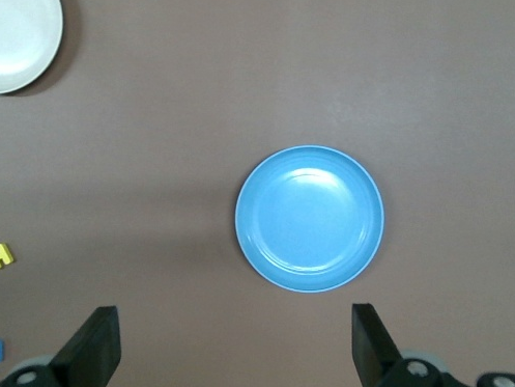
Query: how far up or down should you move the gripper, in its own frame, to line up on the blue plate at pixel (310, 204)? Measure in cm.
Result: down by 4
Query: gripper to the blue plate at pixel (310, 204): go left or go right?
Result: right
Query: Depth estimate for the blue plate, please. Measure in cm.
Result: 55
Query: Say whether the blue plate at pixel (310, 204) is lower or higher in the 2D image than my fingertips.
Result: higher
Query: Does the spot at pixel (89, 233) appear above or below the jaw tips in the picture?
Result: above
